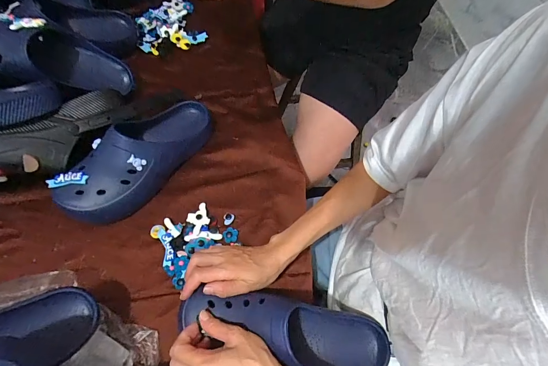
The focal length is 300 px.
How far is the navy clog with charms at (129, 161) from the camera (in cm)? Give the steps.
Endpoints: (68, 214), (201, 102)
True span ≈ 30.0 cm
Span in pixels = sqrt((201 - 68)^2 + (214 - 102)^2) = 174 px
Distance from the camera = focal length * true span / span in pixels = 300 * 30.0 / 174 = 51.7 cm
